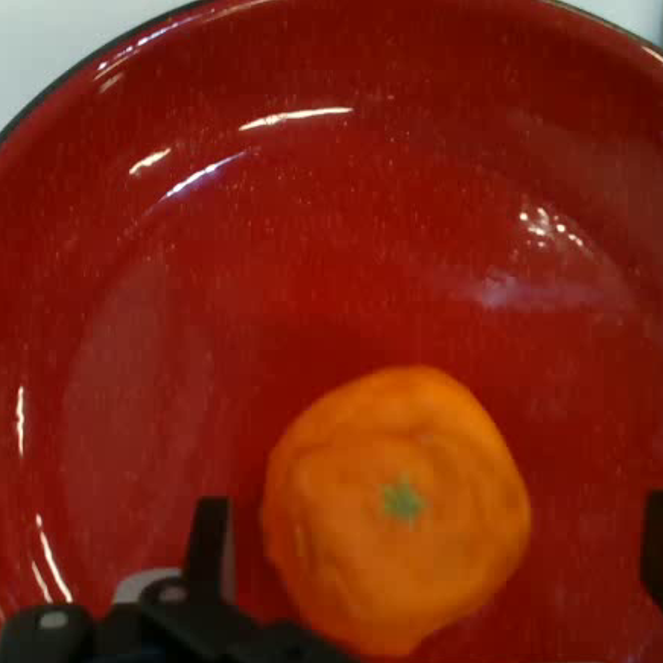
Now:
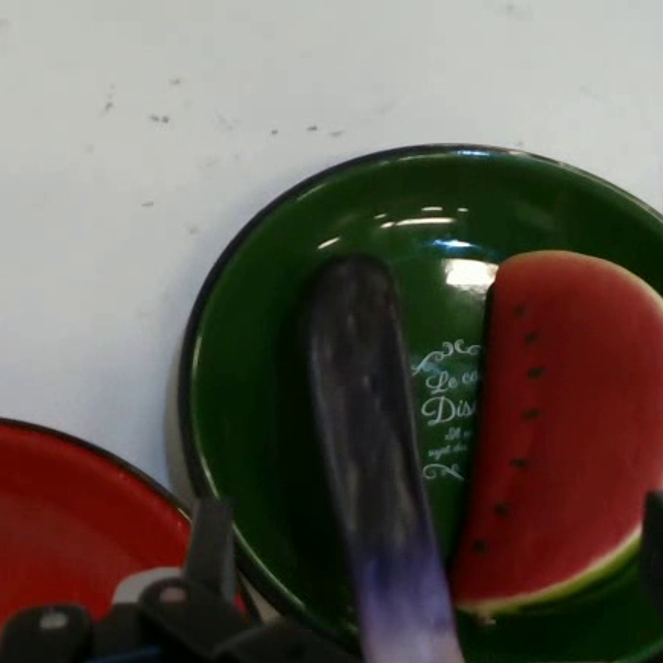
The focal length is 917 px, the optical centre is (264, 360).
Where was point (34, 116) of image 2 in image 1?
out of view
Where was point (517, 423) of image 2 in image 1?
out of view
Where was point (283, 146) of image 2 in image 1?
out of view
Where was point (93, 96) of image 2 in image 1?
out of view
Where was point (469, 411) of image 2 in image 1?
out of view
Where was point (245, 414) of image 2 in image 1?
out of view
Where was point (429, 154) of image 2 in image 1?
out of view
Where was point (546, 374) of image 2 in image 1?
out of view
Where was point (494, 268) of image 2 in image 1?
out of view
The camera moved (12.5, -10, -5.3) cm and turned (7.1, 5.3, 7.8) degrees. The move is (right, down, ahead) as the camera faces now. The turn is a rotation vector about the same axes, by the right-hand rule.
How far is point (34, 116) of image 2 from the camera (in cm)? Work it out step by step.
Same point in image 1: out of view, so can't triangulate
Depth ~ 43.9 cm
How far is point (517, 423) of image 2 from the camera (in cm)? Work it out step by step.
Same point in image 1: out of view, so can't triangulate
Depth ~ 34.7 cm
